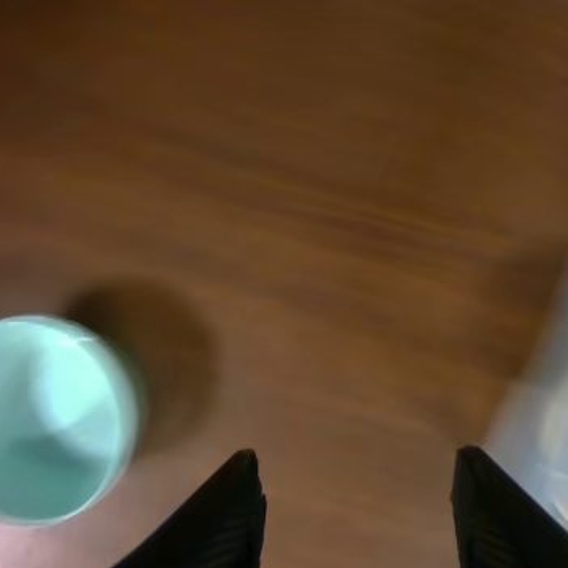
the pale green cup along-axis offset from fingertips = 20 centimetres.
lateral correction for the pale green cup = Left.
